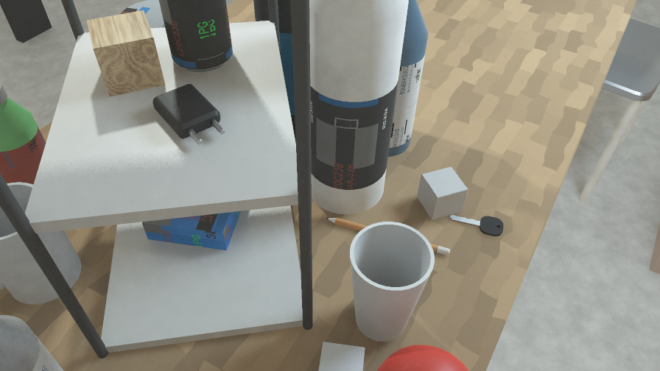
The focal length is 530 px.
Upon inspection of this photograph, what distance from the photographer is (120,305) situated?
49.5cm

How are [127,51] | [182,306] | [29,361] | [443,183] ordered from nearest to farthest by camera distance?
[29,361], [127,51], [182,306], [443,183]

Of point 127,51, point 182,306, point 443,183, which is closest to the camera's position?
point 127,51

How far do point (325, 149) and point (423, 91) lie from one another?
0.900ft

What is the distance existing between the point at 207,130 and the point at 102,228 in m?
0.24

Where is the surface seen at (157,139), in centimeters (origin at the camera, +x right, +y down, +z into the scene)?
(-13.0, -3.5, 40.1)

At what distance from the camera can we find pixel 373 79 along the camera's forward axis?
46.5 centimetres

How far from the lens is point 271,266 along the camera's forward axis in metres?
0.53

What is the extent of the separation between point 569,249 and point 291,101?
1.37m

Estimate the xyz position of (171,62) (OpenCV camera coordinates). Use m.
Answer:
(-0.139, -0.109, 0.472)

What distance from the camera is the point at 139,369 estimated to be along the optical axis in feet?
1.53

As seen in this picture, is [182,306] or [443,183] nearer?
[182,306]

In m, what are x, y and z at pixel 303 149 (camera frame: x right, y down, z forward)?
(-0.016, -0.022, 0.330)

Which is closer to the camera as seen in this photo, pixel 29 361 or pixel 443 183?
pixel 29 361

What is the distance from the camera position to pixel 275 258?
0.54 m

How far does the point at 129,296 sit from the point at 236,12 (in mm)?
554

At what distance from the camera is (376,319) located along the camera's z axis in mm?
452

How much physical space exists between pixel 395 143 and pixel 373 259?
0.21 m

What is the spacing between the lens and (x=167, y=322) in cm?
48.4

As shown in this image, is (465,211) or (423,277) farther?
(465,211)

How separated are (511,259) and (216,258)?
0.991 feet

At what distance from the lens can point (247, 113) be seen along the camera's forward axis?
42.4 cm

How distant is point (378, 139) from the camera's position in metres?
0.52
